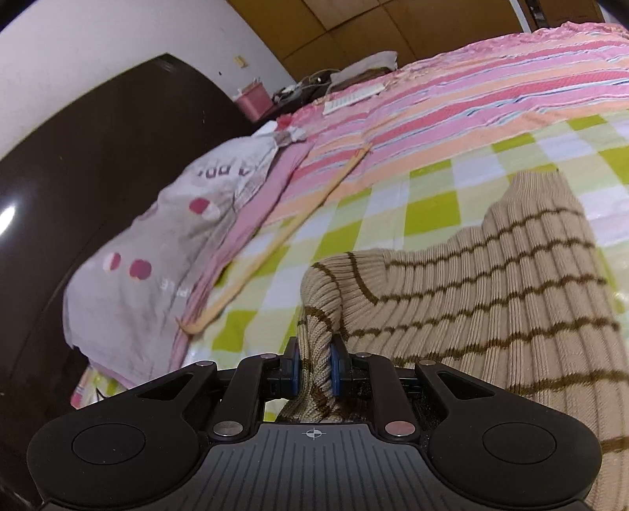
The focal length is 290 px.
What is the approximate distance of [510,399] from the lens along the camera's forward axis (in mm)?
61

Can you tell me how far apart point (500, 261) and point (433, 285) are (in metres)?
0.046

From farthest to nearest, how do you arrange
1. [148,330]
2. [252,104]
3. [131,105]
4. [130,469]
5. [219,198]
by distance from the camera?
[252,104]
[131,105]
[219,198]
[148,330]
[130,469]

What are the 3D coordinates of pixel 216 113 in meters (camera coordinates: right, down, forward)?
(-0.398, -0.643, 1.012)

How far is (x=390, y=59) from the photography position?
3.205 ft

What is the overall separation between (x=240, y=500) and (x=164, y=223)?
1.590ft

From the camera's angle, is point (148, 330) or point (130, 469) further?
point (148, 330)

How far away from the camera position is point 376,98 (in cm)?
67.9

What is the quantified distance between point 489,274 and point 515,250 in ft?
0.094

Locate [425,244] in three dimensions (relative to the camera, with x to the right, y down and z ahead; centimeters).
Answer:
(9.5, -2.4, 23.9)

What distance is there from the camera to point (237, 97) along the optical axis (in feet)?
3.623

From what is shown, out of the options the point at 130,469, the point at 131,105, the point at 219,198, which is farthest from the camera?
the point at 131,105

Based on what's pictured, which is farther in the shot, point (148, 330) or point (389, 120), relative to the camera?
point (389, 120)

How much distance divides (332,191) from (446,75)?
439 millimetres

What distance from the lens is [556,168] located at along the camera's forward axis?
193 mm

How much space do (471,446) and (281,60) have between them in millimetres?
2286

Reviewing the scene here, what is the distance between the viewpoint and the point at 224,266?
45.1 centimetres

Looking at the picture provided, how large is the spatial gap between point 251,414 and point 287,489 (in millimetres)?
24

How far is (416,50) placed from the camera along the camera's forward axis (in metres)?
1.410

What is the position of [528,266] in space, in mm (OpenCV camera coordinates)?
(117, -3, 130)

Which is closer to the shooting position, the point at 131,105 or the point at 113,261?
the point at 113,261

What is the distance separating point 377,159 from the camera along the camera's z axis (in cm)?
43.9

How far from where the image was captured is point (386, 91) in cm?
67.1
